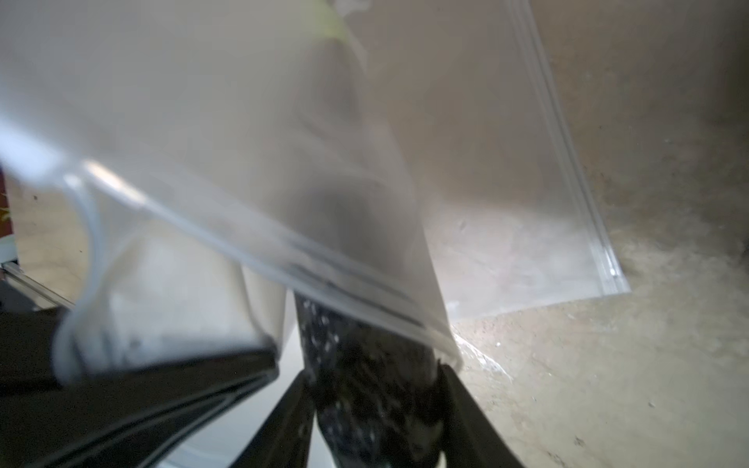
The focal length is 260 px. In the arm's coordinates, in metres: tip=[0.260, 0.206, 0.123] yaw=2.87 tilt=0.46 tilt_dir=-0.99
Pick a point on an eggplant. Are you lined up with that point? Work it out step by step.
Eggplant: pixel (364, 413)
Going straight down, the gripper lands at: (374, 383)
Gap right in the picture ≈ 0.004 m
Gap up in the picture ≈ 0.006 m (as if seen from straight overhead; perspective puts the point's pixel below the landing spot)
Picture right, in the arm's axes = (cos(yaw), sin(yaw)) = (cos(2.87), sin(2.87)) = (-0.963, 0.268)
Picture up, in the arm's axes = (-sin(yaw), cos(yaw)) = (-0.268, -0.963)
Move = gap right · picture right + gap up · picture up = 0.004 · (-0.963, 0.268) + 0.006 · (-0.268, -0.963) = (-0.005, -0.005) m
New position = tip + move = (0.260, 0.206) + (-0.005, -0.005) = (0.255, 0.201) m
Distance to move = √((-0.005)² + (-0.005)²) = 0.007 m
Lined up (within 0.02 m)? 0.007 < 0.02, so yes
